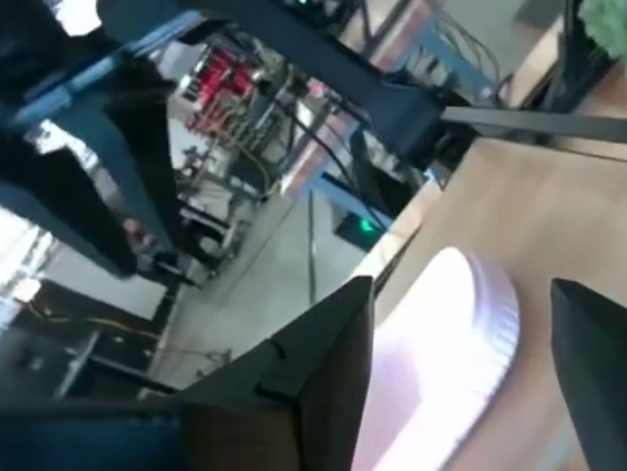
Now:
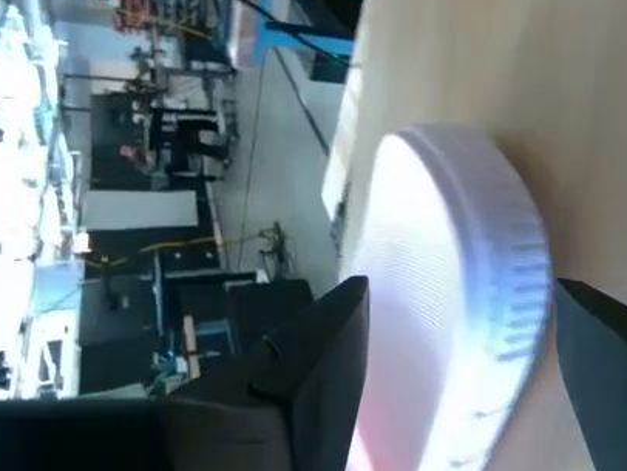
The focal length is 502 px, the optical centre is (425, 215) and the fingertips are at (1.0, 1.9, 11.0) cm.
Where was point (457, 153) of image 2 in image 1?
[489, 270]
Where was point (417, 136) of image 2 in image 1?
[469, 255]
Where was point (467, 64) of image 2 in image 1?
[504, 232]
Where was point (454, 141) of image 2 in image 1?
[489, 265]
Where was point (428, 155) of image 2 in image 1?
[470, 263]
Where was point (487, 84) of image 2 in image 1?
[513, 245]
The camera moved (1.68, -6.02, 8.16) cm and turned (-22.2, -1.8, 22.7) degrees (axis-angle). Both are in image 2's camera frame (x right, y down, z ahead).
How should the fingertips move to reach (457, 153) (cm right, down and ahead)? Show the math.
In image 1: (489, 270)
Lens distortion: small
Without the rotation = (489, 270) rotated by (22.2, 1.8, -22.7) degrees = (485, 42)
Disparity in y = 42 − 153 = -111 px
Pixels from centre = 42 − 215 = -173 px
Depth = (focal length × move down − pixels from centre × move ahead) ÷ disparity = (502 × (-6.02) − (-173) × 8.16) ÷ (-111) = (-3022.04 − (-1411.68)) ÷ (-111) = -1610.36 ÷ (-111) = 14.5 cm
Right of the camera = (x − centre x) × depth ÷ focal length = (457 − 425) × 14.5 ÷ 502 = 0.9 cm
Down from the camera = (y − centre y) × depth ÷ focal length = (153 − 215) × 14.5 ÷ 502 = -1.8 cm
From the fingertips = (right, down, depth) − fingertips = (0.9, -1.8, 14.5) − (1.0, 1.9, 11.0) = (-0.1, -3.7, 3.5) cm
Between the fingers? no
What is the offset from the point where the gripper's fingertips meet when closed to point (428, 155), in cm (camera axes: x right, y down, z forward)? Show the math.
In image 1: (470, 263)
Lens distortion: small
Without the rotation = (470, 263) rotated by (22.2, 1.8, -22.7) degrees = (464, 43)
Disparity in y = 43 − 155 = -112 px
Pixels from centre = 43 − 215 = -172 px
Depth = (focal length × move down − pixels from centre × move ahead) ÷ disparity = (502 × (-6.02) − (-172) × 8.16) ÷ (-112) = (-3022.04 − (-1403.52)) ÷ (-112) = -1618.52 ÷ (-112) = 14.5 cm
Right of the camera = (x − centre x) × depth ÷ focal length = (428 − 425) × 14.5 ÷ 502 = 0.1 cm
Down from the camera = (y − centre y) × depth ÷ focal length = (155 − 215) × 14.5 ÷ 502 = -1.7 cm
From the fingertips = (right, down, depth) − fingertips = (0.1, -1.7, 14.5) − (1.0, 1.9, 11.0) = (-0.9, -3.6, 3.5) cm
Between the fingers? no
